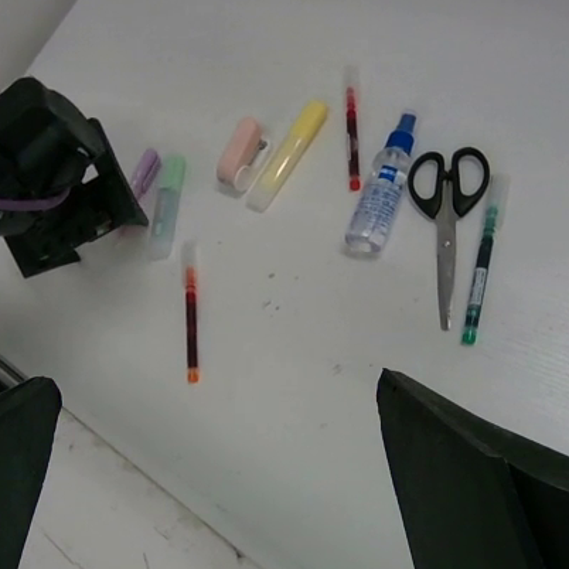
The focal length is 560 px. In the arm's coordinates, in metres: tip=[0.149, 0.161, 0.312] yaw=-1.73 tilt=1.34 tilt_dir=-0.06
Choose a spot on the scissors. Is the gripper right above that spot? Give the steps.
Scissors: pixel (449, 203)
Where the gripper would land: (399, 506)
Offset right in the image ~ 0.073 m
Offset up in the image ~ 0.229 m
Image right, in the arm's axes = (cos(yaw), sin(yaw)) = (cos(-1.73), sin(-1.73)) = (-0.159, -0.987)
Image up, in the arm's axes = (-sin(yaw), cos(yaw)) = (0.987, -0.159)
Move = offset right * image right + offset up * image up = 0.073 * (-0.159, -0.987) + 0.229 * (0.987, -0.159) = (0.214, -0.108) m
New position = tip + move = (0.149, 0.161) + (0.214, -0.108) = (0.363, 0.053) m
Length of the move = sqrt(0.214**2 + (-0.108)**2) = 0.240 m
Lined up (within 0.02 m)? 0.240 >= 0.02, so no
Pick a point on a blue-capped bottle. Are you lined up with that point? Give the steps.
Blue-capped bottle: pixel (377, 211)
Where the gripper would land: (399, 506)
Offset right in the image ~ 0.018 m (measured parallel to the ground, though from here the point appears left of the landing spot)
Offset up in the image ~ 0.223 m
Image right, in the arm's axes = (cos(yaw), sin(yaw)) = (cos(-1.73), sin(-1.73)) = (-0.159, -0.987)
Image up, in the arm's axes = (-sin(yaw), cos(yaw)) = (0.987, -0.159)
Move = offset right * image right + offset up * image up = 0.018 * (-0.159, -0.987) + 0.223 * (0.987, -0.159) = (0.217, -0.053) m
New position = tip + move = (0.149, 0.161) + (0.217, -0.053) = (0.366, 0.108) m
Length of the move = sqrt(0.217**2 + (-0.053)**2) = 0.223 m
Lined up (within 0.02 m)? 0.223 >= 0.02, so no
